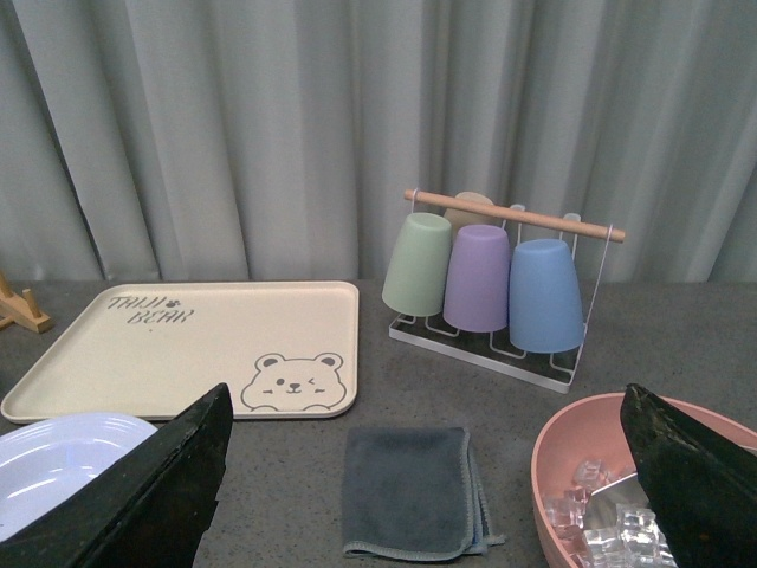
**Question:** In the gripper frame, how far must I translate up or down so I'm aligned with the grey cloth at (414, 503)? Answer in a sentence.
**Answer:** It's 29.2 cm down in the gripper's frame.

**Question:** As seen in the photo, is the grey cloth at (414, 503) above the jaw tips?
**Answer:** No.

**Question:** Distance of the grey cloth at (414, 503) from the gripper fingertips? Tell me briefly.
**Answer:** Estimated at 34.5 cm.

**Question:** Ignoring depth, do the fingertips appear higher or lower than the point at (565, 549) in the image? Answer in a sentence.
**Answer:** The fingertips are higher in the image.

